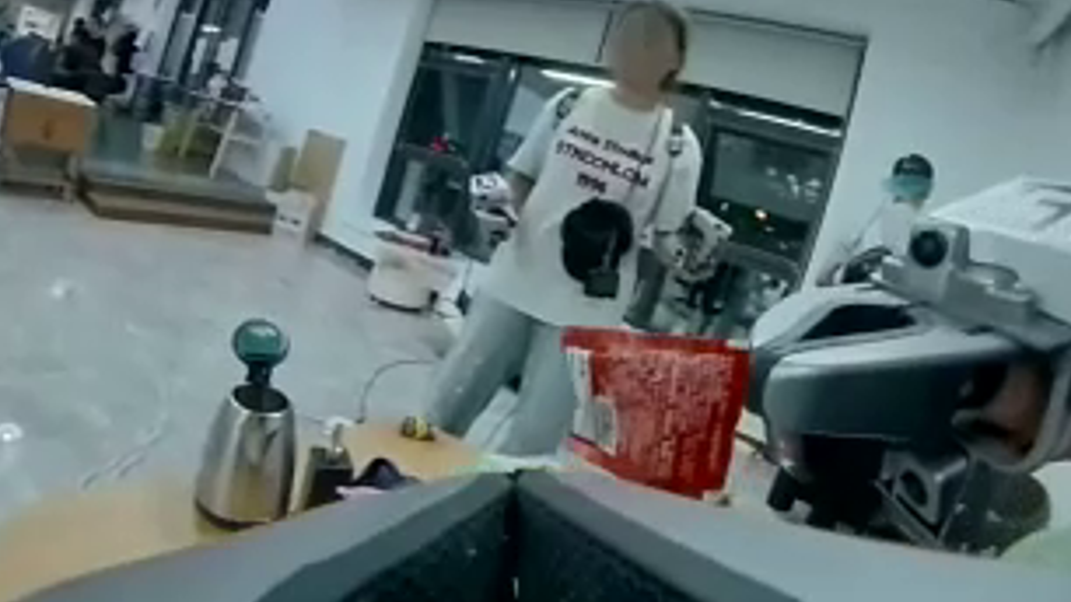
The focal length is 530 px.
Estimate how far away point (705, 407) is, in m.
0.160
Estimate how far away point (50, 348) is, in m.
1.597
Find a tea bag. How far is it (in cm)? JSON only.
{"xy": [652, 404], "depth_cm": 16.6}
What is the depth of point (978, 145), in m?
2.320
